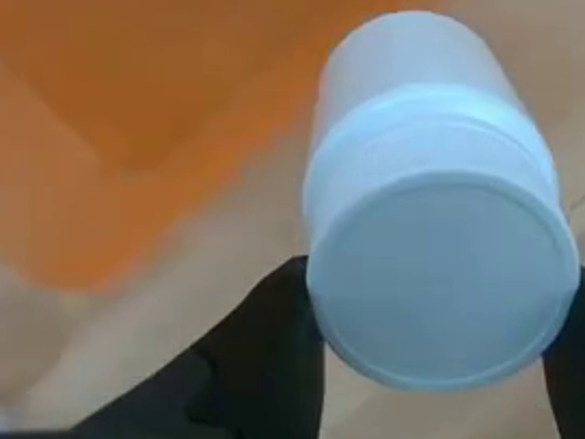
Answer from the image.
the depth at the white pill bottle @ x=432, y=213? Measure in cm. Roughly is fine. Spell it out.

nine centimetres

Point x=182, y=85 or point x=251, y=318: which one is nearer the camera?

point x=251, y=318

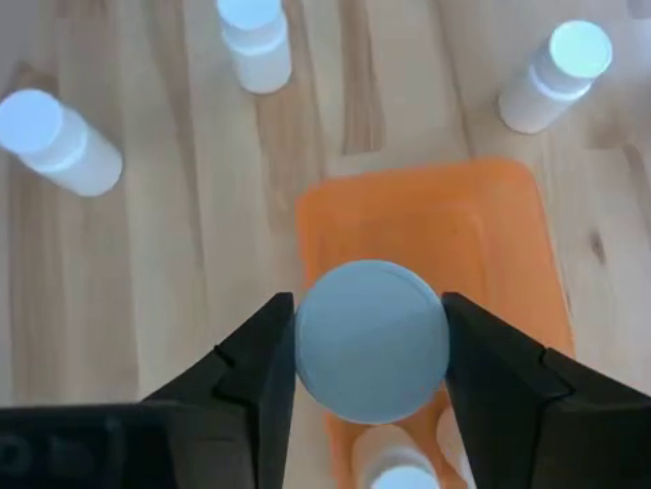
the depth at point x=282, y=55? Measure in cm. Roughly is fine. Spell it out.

twenty-eight centimetres

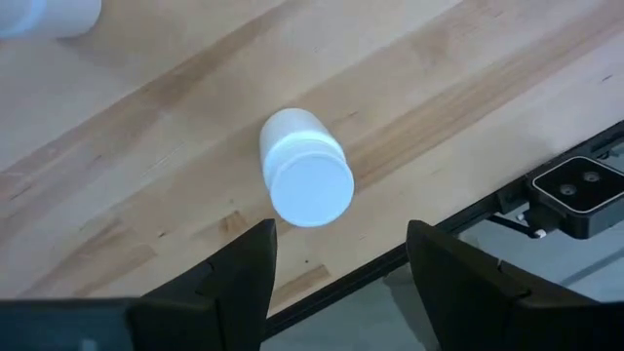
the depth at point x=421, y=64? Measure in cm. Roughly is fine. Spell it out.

nineteen centimetres

